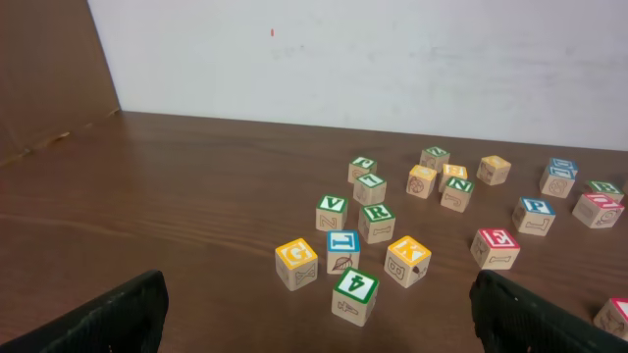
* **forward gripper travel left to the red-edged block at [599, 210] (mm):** 240
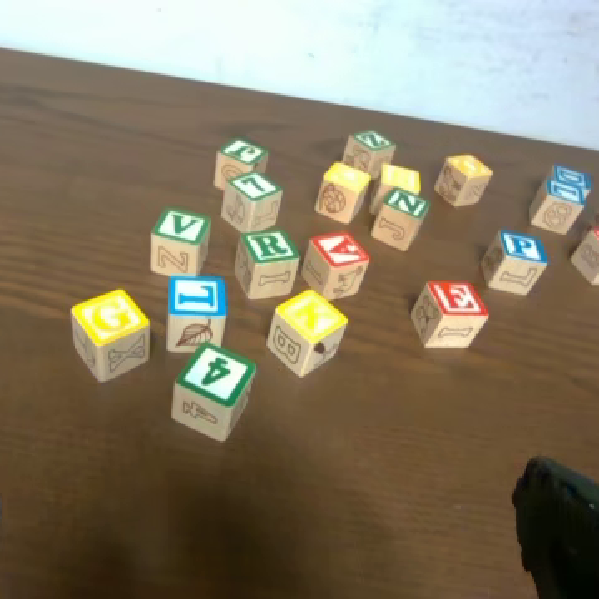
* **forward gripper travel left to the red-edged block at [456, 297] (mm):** 221
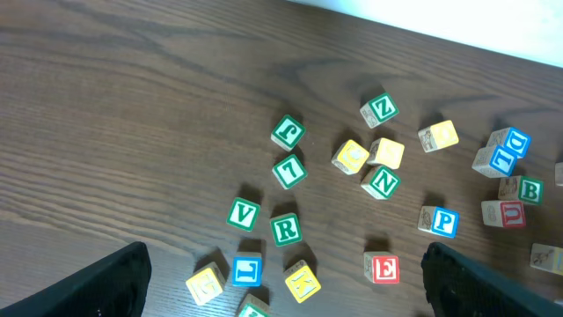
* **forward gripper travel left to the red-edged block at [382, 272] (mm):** 161
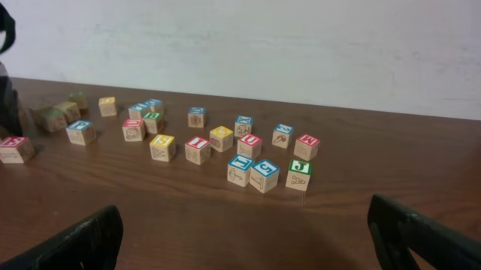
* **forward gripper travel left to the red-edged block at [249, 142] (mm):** 280
